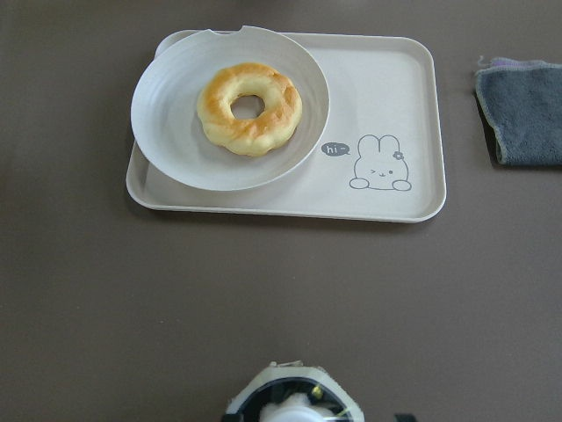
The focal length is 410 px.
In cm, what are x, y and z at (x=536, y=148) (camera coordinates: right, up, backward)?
(25.0, 6.0, -39.7)

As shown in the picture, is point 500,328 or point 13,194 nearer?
point 500,328

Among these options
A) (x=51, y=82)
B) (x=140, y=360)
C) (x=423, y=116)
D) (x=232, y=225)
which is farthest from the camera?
(x=51, y=82)

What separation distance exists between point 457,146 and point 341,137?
119 mm

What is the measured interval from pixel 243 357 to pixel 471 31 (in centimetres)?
43.7

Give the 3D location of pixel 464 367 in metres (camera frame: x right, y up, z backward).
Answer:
(0.151, -0.131, -0.335)

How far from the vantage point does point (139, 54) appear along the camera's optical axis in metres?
0.468

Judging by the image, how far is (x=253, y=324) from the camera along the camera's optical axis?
13.79 inches

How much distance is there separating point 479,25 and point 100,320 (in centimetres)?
51.5

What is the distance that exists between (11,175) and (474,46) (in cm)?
52.0

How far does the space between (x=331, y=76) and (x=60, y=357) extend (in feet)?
1.245

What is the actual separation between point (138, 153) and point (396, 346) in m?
0.305

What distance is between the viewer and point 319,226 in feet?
1.261

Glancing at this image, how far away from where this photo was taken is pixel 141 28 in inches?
19.04

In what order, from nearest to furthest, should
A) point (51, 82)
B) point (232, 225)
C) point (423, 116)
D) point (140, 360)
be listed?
point (140, 360) < point (232, 225) < point (423, 116) < point (51, 82)

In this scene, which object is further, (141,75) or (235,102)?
(141,75)

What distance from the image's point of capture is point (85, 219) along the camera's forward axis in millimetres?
391

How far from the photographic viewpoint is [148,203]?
0.394m

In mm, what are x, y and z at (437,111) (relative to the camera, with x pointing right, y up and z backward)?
(160, 101, -417)

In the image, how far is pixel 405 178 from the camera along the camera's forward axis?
400mm

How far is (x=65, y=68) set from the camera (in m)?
0.463

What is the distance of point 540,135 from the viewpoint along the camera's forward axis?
1.328 feet

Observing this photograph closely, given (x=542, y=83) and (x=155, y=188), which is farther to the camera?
(x=542, y=83)
